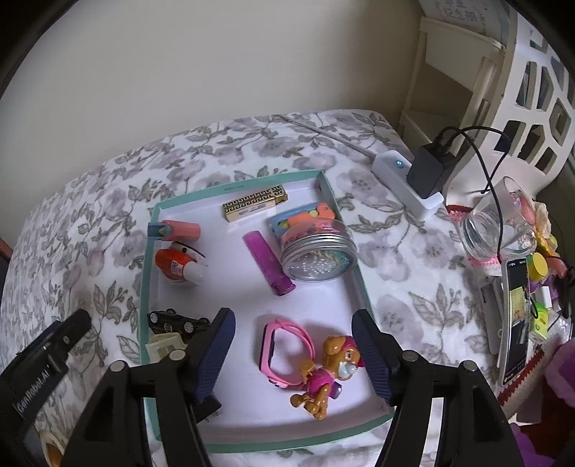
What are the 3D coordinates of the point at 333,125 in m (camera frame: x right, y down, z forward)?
(0.080, -0.246, 0.371)

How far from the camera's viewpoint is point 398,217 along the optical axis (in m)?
0.267

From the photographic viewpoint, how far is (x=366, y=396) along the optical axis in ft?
0.561

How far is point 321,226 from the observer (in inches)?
7.17

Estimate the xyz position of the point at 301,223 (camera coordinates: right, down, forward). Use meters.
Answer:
(0.008, -0.026, 0.191)

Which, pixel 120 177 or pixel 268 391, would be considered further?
pixel 120 177

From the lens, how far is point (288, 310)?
0.704 feet

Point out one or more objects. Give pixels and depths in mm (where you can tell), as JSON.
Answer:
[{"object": "teal-rimmed white tray", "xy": [359, 287], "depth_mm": 205}, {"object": "clear glass jar", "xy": [496, 223]}]

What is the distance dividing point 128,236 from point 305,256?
10.74 inches

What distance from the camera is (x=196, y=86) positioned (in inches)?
12.82

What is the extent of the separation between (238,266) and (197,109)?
0.377 meters

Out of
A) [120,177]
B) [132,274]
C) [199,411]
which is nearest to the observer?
[199,411]

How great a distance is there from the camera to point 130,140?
37.6cm

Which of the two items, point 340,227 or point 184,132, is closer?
point 340,227

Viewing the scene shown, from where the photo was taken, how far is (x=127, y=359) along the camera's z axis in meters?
0.188

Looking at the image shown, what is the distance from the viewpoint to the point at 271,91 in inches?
14.55

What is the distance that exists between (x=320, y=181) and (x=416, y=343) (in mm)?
227

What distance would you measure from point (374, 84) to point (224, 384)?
0.594 metres
